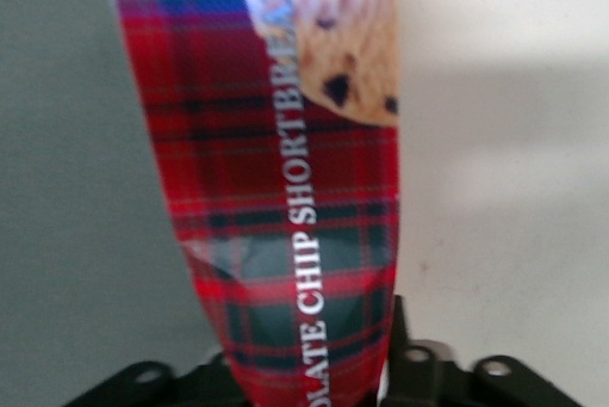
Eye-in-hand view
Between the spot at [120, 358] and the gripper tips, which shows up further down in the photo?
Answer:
The spot at [120, 358].
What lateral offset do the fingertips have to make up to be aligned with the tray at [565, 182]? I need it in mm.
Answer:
Right 81 millimeters.
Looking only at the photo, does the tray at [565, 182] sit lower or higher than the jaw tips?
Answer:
Higher.
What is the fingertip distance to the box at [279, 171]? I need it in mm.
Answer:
107 millimeters.
